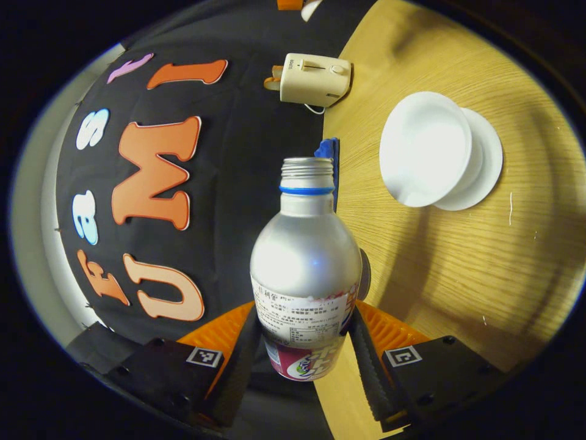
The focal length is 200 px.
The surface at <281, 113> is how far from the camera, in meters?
0.445
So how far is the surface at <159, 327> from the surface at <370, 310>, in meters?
0.745
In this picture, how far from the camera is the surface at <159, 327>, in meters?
0.466
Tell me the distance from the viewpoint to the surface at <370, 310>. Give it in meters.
0.106
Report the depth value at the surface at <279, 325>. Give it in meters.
0.081
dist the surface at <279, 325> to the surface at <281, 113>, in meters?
0.527
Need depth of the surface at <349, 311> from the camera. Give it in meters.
0.089
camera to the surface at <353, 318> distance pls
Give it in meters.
0.104
